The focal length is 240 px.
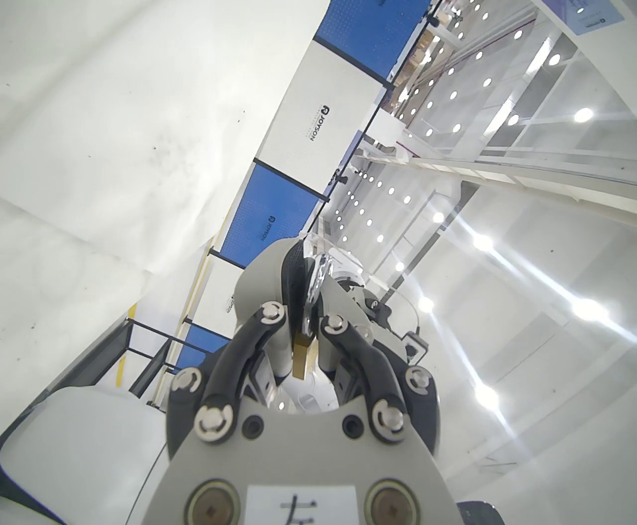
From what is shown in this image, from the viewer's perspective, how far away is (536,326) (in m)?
6.05

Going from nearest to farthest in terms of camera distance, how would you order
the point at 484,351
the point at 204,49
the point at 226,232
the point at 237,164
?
the point at 204,49
the point at 237,164
the point at 226,232
the point at 484,351

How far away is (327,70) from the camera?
2.63 m

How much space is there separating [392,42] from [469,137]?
880.6 cm

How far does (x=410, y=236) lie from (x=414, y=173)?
9.934 ft

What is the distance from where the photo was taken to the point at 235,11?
0.667 feet

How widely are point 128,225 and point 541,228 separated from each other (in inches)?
374.68

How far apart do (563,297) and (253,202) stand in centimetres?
797.1

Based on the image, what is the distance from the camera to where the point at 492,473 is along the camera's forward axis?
6051 millimetres

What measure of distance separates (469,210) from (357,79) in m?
8.15

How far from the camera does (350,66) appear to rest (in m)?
2.59

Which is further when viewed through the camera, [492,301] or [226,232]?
[492,301]

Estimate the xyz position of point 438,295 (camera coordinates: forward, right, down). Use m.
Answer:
(8.642, 4.732, 1.182)

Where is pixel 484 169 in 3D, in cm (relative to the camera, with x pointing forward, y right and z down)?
(786.2, 601.4, -321.6)

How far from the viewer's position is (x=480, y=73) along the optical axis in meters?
9.29

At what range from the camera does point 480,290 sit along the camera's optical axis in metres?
7.51

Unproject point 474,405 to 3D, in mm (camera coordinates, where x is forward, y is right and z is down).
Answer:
(6781, 4915, 4267)

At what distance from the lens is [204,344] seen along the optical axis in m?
4.84

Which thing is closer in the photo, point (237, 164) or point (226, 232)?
point (237, 164)

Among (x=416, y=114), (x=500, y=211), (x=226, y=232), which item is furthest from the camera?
(x=416, y=114)

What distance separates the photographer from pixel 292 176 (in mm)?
3230

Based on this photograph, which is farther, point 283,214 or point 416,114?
point 416,114

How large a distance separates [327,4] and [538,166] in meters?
9.97
